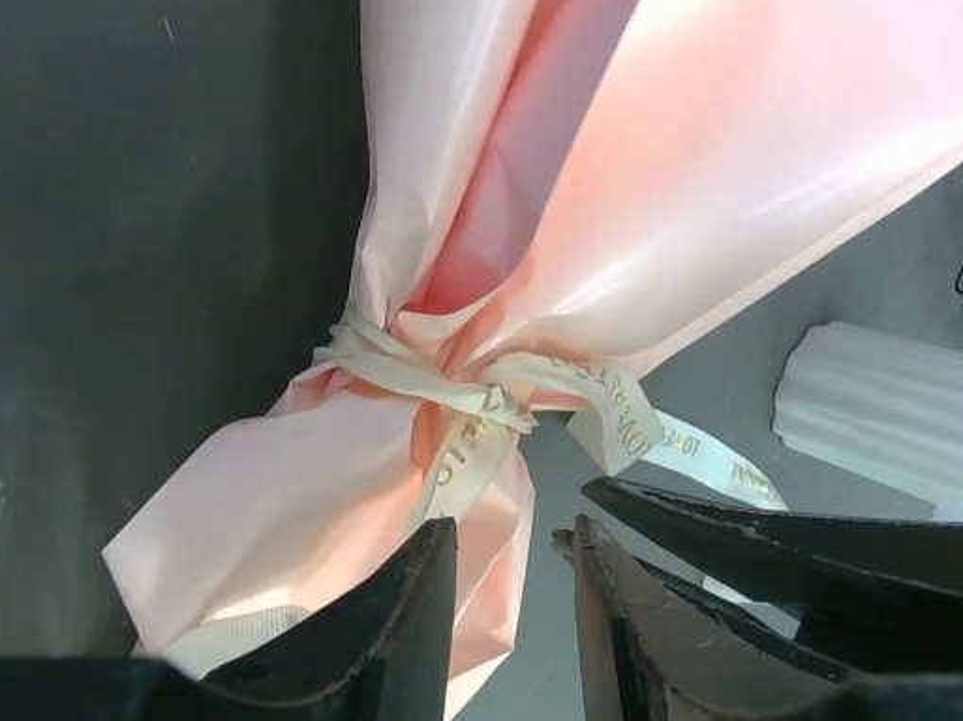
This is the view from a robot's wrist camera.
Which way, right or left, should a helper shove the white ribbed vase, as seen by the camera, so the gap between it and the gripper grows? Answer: right
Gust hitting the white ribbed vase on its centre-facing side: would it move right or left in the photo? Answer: right
